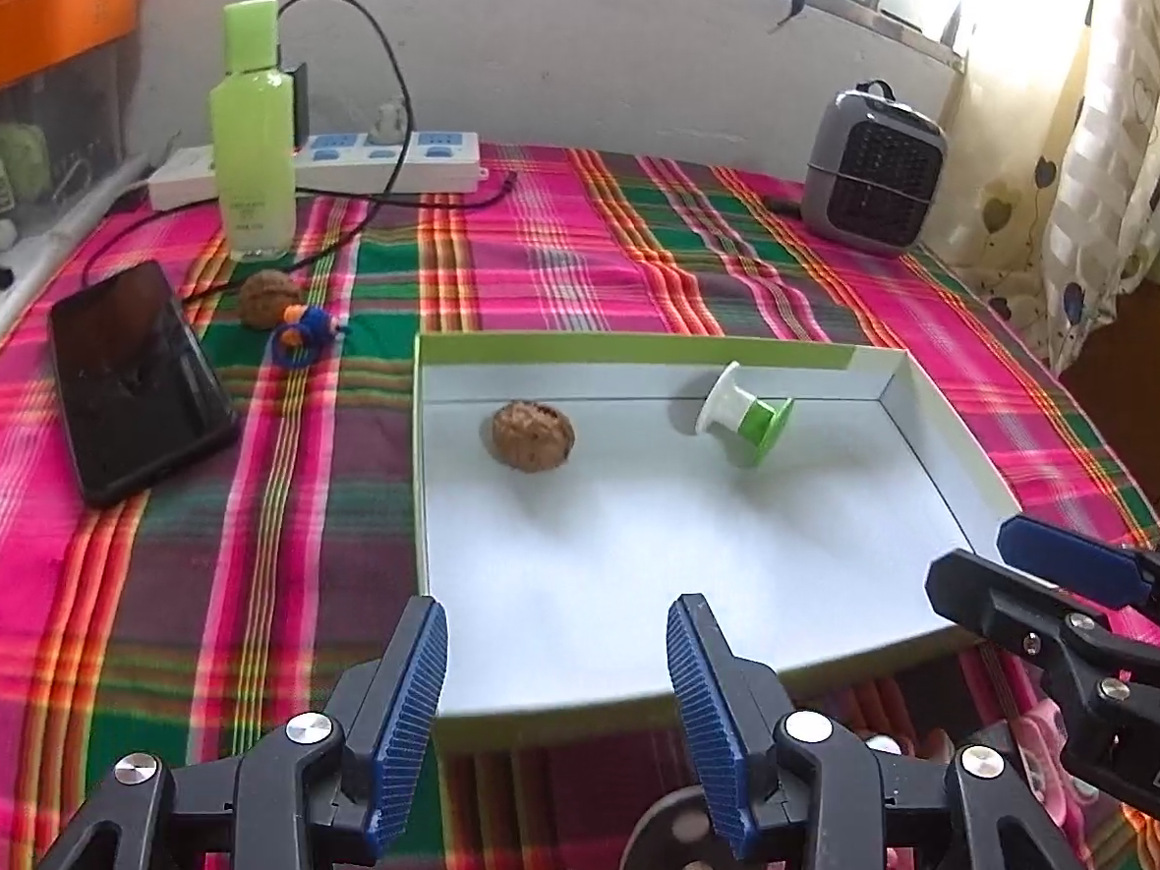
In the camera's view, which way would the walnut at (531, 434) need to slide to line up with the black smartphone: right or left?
Left
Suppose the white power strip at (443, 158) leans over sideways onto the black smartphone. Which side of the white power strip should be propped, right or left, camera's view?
Left
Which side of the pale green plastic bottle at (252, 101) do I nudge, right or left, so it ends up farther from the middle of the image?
Right
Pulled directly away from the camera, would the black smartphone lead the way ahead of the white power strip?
No
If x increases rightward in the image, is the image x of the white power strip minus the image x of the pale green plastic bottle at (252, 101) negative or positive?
Positive
